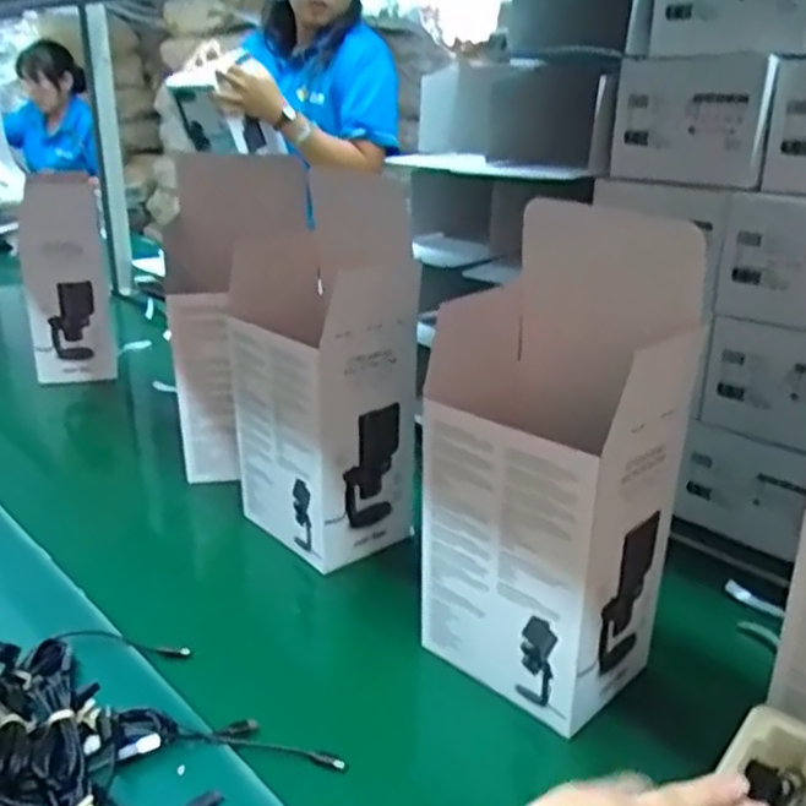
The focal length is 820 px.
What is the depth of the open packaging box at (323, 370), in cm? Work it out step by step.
Edges: (331, 171), (318, 572)
Real size: about 40.2 cm
Apparent size = sqrt((331 - 318)^2 + (572 - 171)^2) = 401 px
Distance from the camera = focal length * real size / apparent size = 820 * 40.2 / 401 = 82.2 cm
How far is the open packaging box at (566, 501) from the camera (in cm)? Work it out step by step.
Edges: (613, 207), (521, 709)
Real size: about 38.2 cm
Apparent size = sqrt((613 - 521)^2 + (709 - 207)^2) = 510 px
Distance from the camera = focal length * real size / apparent size = 820 * 38.2 / 510 = 61.4 cm
